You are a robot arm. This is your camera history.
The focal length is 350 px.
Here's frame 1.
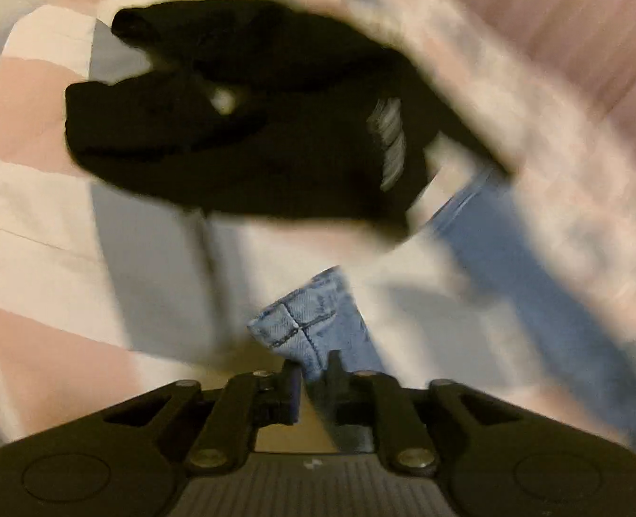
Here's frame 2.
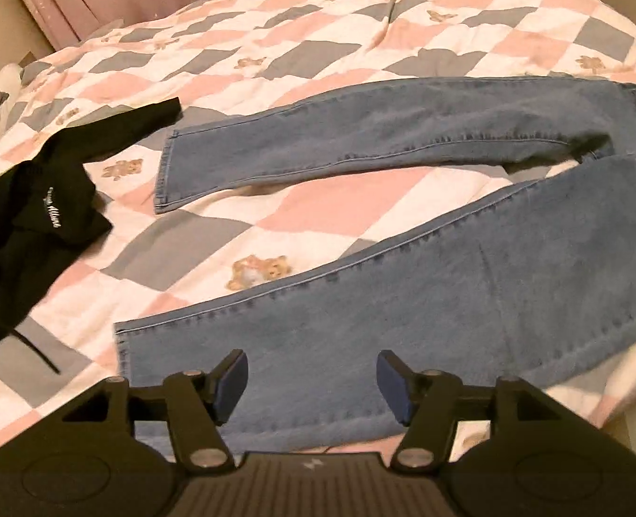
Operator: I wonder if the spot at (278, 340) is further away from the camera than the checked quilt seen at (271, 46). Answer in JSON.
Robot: {"answer": false}
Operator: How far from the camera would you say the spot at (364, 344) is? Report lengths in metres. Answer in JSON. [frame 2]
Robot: {"answer_m": 0.321}
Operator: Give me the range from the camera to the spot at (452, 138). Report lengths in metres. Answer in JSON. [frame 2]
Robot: {"answer_m": 0.398}
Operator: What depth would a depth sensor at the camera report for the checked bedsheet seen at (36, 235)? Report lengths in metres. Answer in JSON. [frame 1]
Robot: {"answer_m": 0.211}
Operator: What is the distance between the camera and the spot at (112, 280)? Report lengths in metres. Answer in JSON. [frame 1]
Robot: {"answer_m": 0.222}
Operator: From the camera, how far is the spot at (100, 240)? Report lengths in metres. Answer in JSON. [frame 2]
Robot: {"answer_m": 0.457}
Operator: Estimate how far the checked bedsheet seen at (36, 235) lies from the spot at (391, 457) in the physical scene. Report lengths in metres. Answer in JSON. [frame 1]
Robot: {"answer_m": 0.285}
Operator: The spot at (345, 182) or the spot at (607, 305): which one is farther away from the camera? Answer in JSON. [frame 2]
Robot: {"answer": "spot at (345, 182)"}
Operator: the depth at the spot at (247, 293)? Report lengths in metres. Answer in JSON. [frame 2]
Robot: {"answer_m": 0.376}
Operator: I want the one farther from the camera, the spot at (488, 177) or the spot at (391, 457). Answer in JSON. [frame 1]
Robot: {"answer": "spot at (488, 177)"}
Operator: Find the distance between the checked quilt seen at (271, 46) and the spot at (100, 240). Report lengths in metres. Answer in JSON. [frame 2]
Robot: {"answer_m": 0.520}
